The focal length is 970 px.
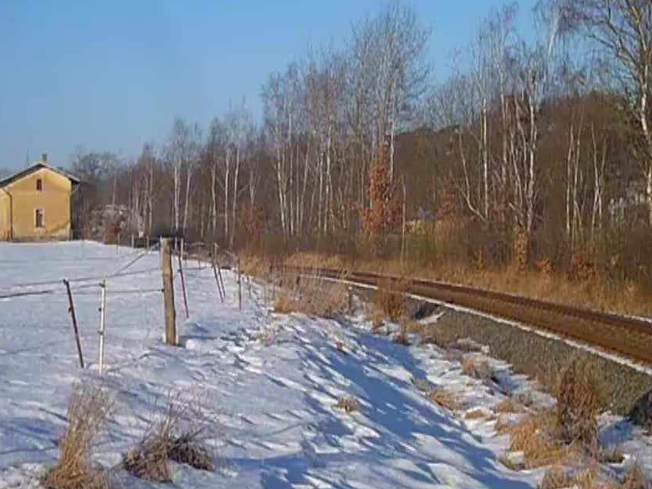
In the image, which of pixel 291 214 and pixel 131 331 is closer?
pixel 131 331

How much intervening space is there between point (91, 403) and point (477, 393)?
9109mm

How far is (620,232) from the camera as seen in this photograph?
25.8 metres

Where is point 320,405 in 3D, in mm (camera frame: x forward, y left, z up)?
(11574, 65, -1916)

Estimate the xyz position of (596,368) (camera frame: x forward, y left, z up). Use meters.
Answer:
(14.98, -4.17, -1.91)

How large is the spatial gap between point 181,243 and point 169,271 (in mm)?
19754

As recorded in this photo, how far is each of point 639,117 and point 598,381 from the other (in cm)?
1941

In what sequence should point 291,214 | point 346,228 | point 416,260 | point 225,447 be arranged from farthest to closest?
1. point 291,214
2. point 346,228
3. point 416,260
4. point 225,447

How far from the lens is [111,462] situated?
24.0 ft

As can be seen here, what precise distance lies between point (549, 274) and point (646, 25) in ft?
29.5

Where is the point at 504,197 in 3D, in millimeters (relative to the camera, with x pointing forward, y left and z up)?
(43016, -7930, 2069)

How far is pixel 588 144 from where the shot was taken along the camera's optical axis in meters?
48.6

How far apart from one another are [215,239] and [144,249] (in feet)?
21.8

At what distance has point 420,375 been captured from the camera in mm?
17870

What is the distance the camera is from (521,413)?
13.5 m

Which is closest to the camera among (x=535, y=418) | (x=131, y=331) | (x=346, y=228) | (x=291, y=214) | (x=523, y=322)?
(x=535, y=418)

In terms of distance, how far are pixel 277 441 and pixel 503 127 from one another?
37.2 meters

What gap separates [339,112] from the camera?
60670 mm

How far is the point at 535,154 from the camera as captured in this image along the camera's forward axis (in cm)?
4231

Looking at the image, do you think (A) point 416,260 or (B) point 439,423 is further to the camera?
(A) point 416,260

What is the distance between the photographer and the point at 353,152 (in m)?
60.4

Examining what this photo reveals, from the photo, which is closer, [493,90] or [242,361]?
[242,361]

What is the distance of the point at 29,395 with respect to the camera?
9.57 meters
